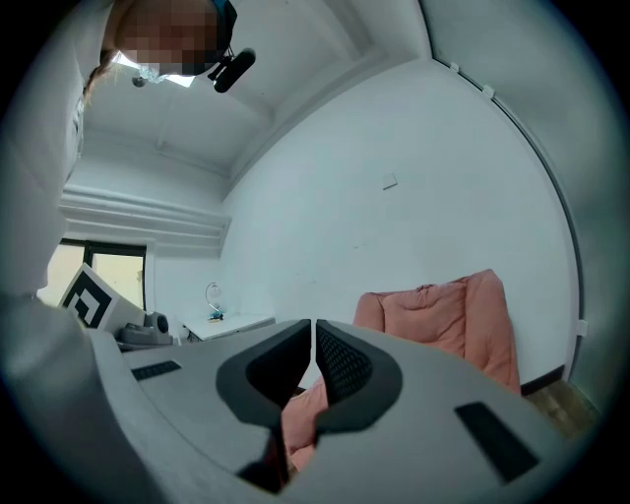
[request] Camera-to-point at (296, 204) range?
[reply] About 44.3 in.
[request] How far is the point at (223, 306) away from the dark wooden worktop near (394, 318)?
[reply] I can't spot any dark wooden worktop.
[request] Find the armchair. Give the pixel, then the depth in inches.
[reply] (448, 316), 15.8 in
